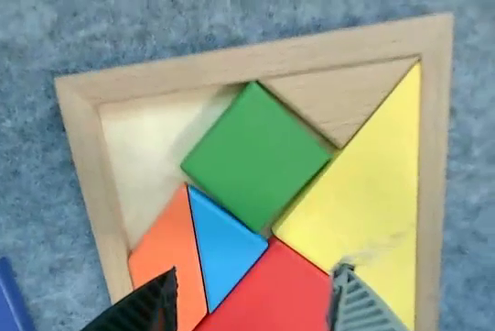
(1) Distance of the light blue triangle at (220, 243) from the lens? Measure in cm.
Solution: 14.3 centimetres or so.
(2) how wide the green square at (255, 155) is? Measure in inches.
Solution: About 1.4 inches across.
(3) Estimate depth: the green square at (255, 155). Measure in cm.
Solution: The camera is 13.1 centimetres from the green square at (255, 155).
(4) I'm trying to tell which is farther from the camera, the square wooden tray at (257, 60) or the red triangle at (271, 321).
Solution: The red triangle is more distant.
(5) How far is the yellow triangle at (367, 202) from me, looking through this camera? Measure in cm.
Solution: The camera is 13.7 centimetres from the yellow triangle at (367, 202).
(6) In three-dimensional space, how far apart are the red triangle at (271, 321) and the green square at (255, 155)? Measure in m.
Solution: ~0.062 metres
